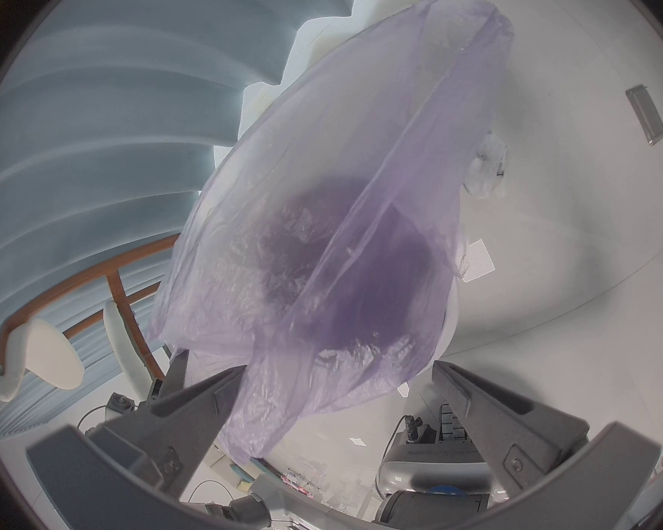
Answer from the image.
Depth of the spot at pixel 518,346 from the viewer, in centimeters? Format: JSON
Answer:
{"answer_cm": 29.0}
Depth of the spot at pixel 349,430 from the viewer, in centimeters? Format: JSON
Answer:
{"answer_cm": 67.8}
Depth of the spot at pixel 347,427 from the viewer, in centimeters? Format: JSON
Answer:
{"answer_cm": 67.4}
